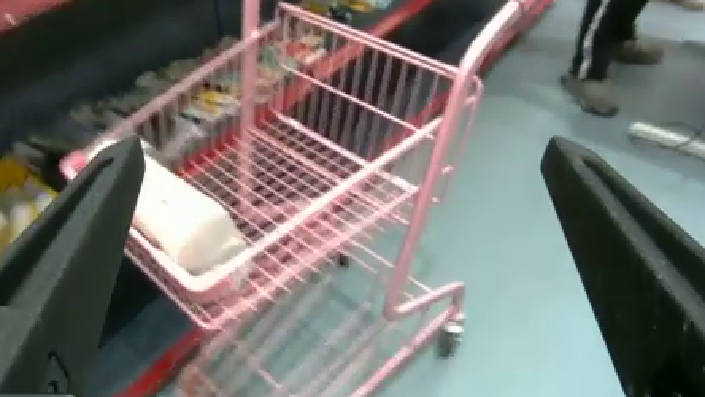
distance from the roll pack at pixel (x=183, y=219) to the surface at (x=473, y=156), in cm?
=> 120.1 cm
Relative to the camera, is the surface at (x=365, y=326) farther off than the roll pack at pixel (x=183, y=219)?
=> Yes
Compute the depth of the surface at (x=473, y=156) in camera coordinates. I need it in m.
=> 1.611 m
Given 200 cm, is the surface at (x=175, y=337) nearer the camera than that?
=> Yes
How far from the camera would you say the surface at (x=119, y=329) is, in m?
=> 1.159 m
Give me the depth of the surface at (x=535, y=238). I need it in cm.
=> 142.5 cm
